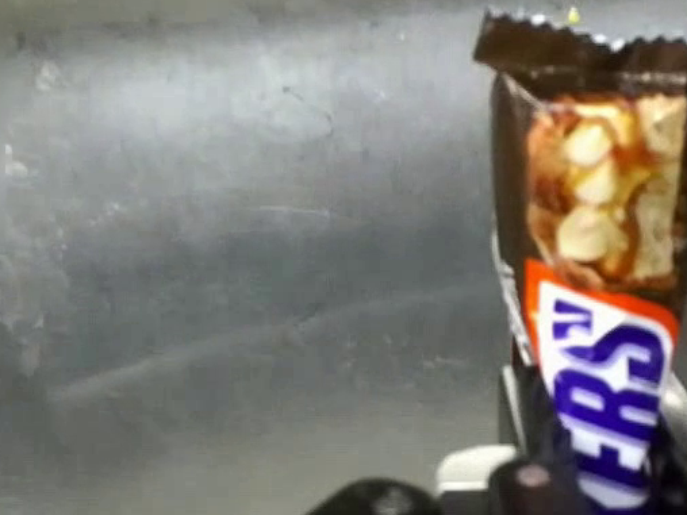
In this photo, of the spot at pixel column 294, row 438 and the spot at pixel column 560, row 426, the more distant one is the spot at pixel column 294, row 438.
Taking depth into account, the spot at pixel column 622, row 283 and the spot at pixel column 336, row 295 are 0.137 m apart.
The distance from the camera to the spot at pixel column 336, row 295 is 0.269 m.
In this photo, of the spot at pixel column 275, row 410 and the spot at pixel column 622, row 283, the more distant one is the spot at pixel column 275, row 410.
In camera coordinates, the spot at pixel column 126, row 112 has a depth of 0.263 m.
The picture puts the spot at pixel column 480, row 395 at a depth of 0.265 m.
